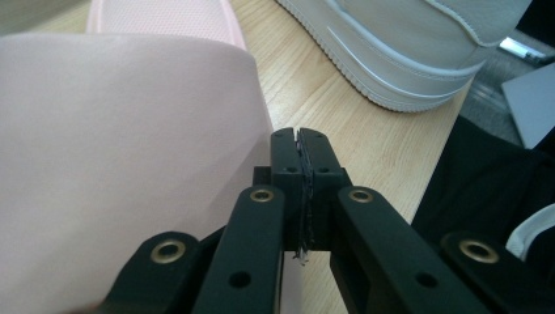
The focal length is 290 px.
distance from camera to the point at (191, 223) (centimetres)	12.5
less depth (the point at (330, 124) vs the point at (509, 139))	point at (330, 124)
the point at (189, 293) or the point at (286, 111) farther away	point at (286, 111)
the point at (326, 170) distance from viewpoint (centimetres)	8.5
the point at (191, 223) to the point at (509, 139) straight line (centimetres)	125.4
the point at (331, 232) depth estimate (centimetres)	8.3
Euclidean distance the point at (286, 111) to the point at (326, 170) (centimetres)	9.9
